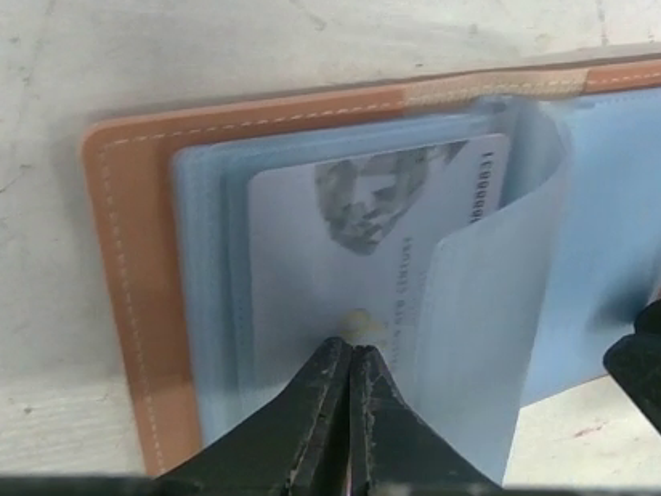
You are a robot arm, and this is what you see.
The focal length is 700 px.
Prompt: In this picture, how far from the camera is pixel (389,135)? Tell me briefly.
Response: It's about 13.2 cm away.

Prompt: Is pixel (490,304) at a shallower depth than pixel (5,175)?
Response: No.

Prompt: Can you tell how far pixel (356,421) is from the camera? Tell me briefly.
Response: The camera is 9.8 cm from pixel (356,421).

Prompt: Calculate the distance from pixel (334,140) to pixel (637,353). Tell me briefly.
Response: Close to 10.4 cm.

Prompt: Depth estimate for pixel (178,329), please. Tell me briefly.
Response: Pixel (178,329) sits about 14.3 cm away.

Prompt: How long would a straight line from pixel (356,421) to pixel (389,135) be? Tell me briefly.
Response: It comes to 5.8 cm.

Prompt: I need the actual distance from pixel (178,329) to pixel (5,175), not the on-screen one. Tell me briefly.
Response: 4.4 cm

Prompt: Depth to pixel (334,140), please. Tell me briefly.
Response: I'd estimate 12.9 cm.

